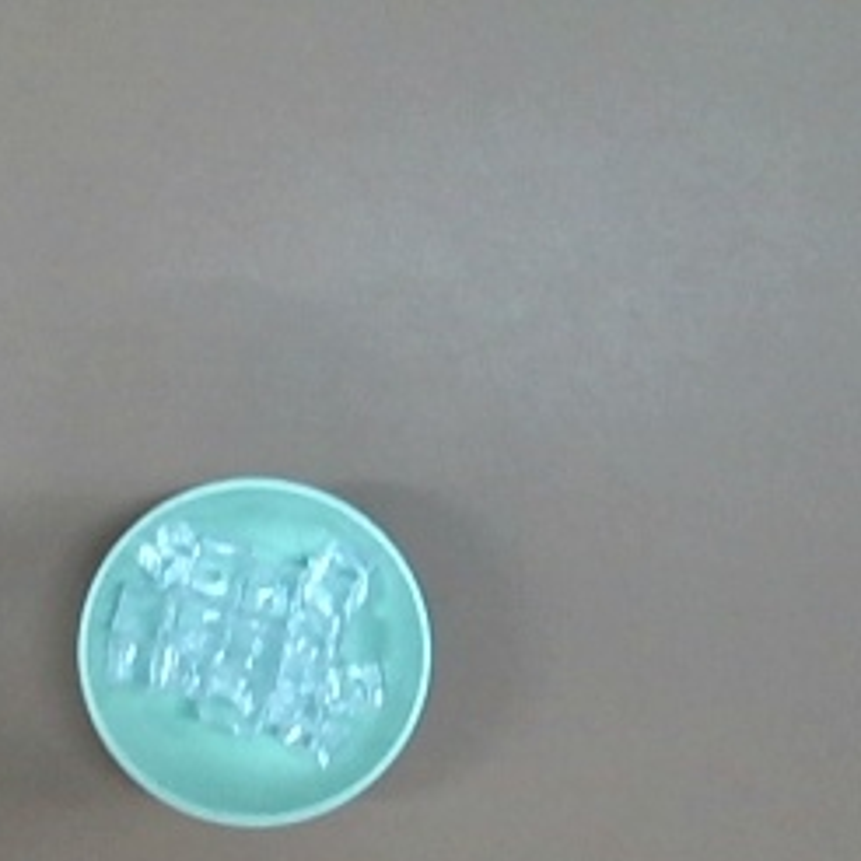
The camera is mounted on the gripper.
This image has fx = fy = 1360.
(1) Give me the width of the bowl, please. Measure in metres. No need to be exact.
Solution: 0.14
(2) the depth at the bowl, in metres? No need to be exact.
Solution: 0.54
